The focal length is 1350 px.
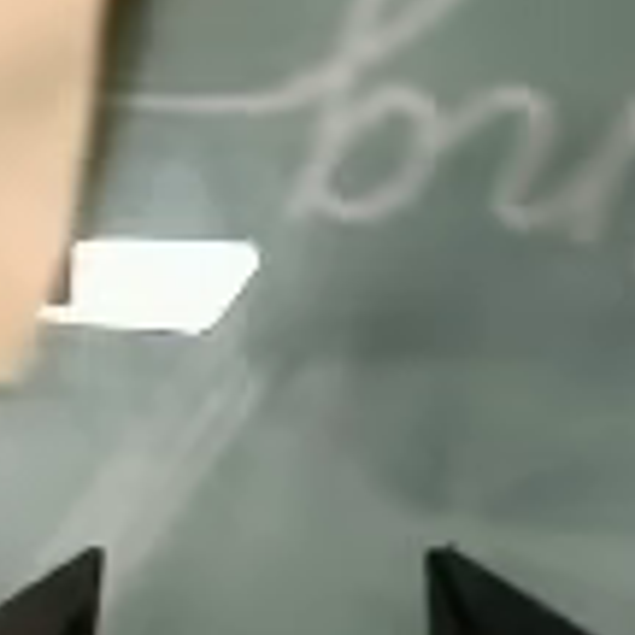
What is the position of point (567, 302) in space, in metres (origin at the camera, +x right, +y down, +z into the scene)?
(0.026, -0.002, 0.144)

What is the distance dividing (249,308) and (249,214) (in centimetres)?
1.3

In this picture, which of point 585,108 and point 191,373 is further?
point 191,373

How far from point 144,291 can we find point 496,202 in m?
0.05

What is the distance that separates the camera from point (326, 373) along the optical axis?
0.16 meters

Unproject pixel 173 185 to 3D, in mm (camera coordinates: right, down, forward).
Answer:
(-17, -15, 156)

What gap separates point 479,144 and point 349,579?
0.232 feet

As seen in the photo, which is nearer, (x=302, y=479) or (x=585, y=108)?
(x=585, y=108)

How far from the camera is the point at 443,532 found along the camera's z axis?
17.1 centimetres

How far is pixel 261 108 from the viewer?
0.15m

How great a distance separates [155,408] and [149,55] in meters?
0.05

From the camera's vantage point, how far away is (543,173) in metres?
0.14

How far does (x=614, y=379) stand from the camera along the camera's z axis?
148 mm

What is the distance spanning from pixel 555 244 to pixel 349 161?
23mm

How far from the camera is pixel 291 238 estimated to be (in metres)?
0.15

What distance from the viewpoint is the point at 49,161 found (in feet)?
0.52

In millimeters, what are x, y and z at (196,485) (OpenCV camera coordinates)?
(-16, 23, 183)

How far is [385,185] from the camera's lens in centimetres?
14.5

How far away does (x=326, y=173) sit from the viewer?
147 mm

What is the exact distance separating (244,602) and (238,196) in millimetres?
68
